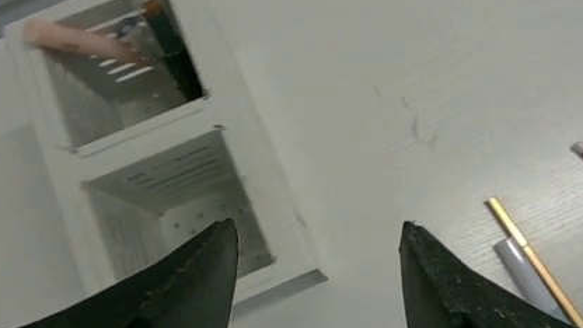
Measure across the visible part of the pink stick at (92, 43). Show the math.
True size ~ 6.4 cm
Edge pixels: (22, 29), (139, 53)
Size in pixels = sqrt((139 - 22)**2 + (53 - 29)**2) = 119 px
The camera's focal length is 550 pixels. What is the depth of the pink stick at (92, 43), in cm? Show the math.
Distance from the camera = focal length * true size / size in pixels = 550 * 6.4 / 119 = 29.6 cm
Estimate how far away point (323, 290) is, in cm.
38.2
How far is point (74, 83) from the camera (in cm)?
32.5
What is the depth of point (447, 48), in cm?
42.3
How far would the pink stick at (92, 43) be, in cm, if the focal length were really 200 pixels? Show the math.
Distance from the camera = focal length * true size / size in pixels = 200 * 6.4 / 119 = 10.8 cm
